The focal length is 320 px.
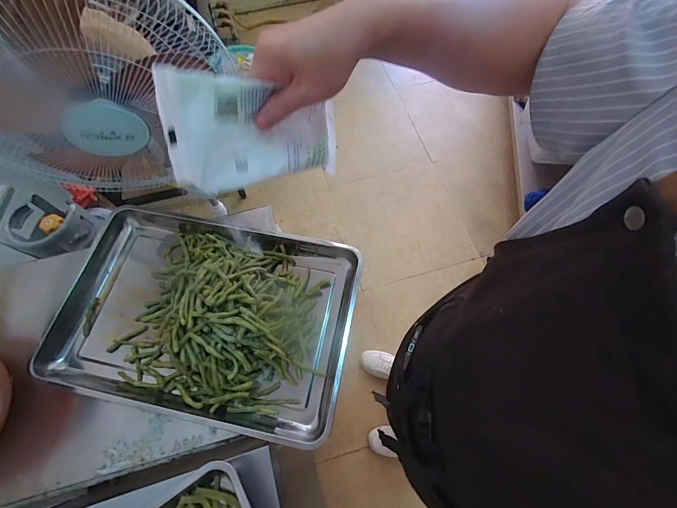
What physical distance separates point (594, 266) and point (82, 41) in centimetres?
61.4

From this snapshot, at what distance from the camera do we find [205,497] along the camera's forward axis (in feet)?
1.594

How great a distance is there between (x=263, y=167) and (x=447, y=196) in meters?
1.372

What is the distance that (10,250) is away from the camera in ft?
2.486

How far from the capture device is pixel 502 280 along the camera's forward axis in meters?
0.295

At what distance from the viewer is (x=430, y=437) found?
13.03 inches

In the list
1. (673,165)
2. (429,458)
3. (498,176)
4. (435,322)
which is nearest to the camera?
(673,165)

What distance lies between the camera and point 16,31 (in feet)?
1.254

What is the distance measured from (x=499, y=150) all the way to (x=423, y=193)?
436mm

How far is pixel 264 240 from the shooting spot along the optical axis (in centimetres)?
69.0

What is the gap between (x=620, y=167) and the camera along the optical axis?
8.28 inches

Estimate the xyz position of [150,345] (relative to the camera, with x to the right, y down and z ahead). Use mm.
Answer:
(-364, 176, 622)

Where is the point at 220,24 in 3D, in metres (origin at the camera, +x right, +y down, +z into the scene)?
(-0.606, -1.179, 1.655)

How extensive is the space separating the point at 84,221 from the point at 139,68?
0.585 meters

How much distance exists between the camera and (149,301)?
650 mm

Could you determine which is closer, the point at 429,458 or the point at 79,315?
the point at 429,458

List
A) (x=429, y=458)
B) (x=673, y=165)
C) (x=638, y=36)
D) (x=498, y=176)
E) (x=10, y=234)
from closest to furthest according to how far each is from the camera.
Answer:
(x=673, y=165), (x=638, y=36), (x=429, y=458), (x=10, y=234), (x=498, y=176)

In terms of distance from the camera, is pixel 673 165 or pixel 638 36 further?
pixel 638 36

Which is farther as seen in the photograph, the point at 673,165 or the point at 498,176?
the point at 498,176

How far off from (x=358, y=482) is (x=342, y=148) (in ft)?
4.596

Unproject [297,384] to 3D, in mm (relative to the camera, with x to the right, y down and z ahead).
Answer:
(-77, 247, 608)

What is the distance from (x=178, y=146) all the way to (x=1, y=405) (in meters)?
0.638

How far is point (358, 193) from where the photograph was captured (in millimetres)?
1566
